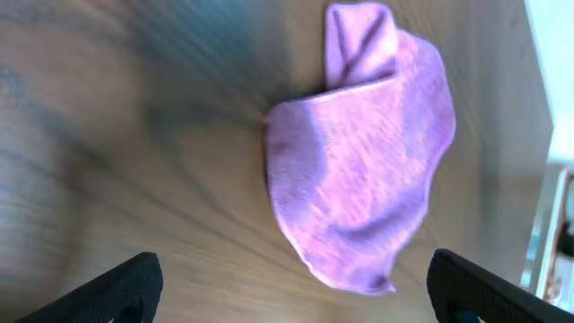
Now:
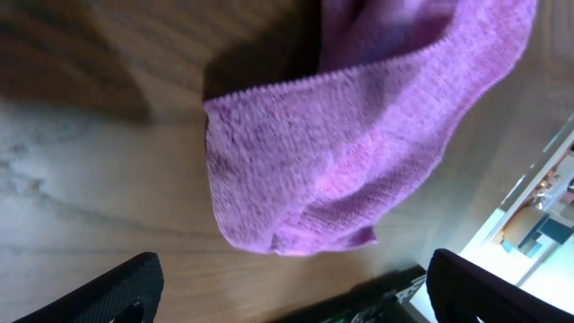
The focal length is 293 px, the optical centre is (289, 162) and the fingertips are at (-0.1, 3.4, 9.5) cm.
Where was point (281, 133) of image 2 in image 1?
[316, 125]
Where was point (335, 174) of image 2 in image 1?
[347, 193]
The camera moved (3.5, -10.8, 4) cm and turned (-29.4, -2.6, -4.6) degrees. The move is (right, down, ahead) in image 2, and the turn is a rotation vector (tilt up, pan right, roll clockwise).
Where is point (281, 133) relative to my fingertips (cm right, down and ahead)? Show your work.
In image 1: (316, 125)
Lens distortion: small
Without the rotation = (316, 125) rotated by (29.4, 2.6, 4.6) degrees = (348, -52)
Parallax in y = -52 - 133 = -185 px
Pixels from centre = -52 - 162 = -214 px
Depth = (focal length · move down - pixels from centre · move ahead) / parallax = (293 · (-10.8) - (-214) · 4) / (-185) = (-3164.4 - (-856)) / (-185) = -2308.4 / (-185) = 12.5 cm
Right of the camera = (x - centre x) · depth / focal length = (281 - 289) · 12.5 / 293 = -0.3 cm
Down from the camera = (y - centre y) · depth / focal length = (133 - 162) · 12.5 / 293 = -1.2 cm
Offset = (right, down, depth) - fingertips = (-0.3, -1.2, 12.5) - (-0.1, 3.4, 9.5) = (-0.2, -4.6, 3.0) cm
Would closing now pinch that exact spot? no
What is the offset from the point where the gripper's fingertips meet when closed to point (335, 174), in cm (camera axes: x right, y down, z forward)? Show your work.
In image 1: (347, 193)
Lens distortion: small
Without the rotation = (347, 193) rotated by (29.4, 2.6, 4.6) degrees = (370, 41)
Parallax in y = 41 - 174 = -133 px
Pixels from centre = 41 - 162 = -121 px
Depth = (focal length · move down - pixels from centre · move ahead) / parallax = (293 · (-10.8) - (-121) · 4) / (-133) = (-3164.4 - (-484)) / (-133) = -2680.4 / (-133) = 20.2 cm
Right of the camera = (x - centre x) · depth / focal length = (335 - 289) · 20.2 / 293 = 3.2 cm
Down from the camera = (y - centre y) · depth / focal length = (174 - 162) · 20.2 / 293 = 0.8 cm
Offset = (right, down, depth) - fingertips = (3.2, 0.8, 20.2) - (-0.1, 3.4, 9.5) = (3.3, -2.6, 10.7) cm
Would closing now pinch that exact spot? no
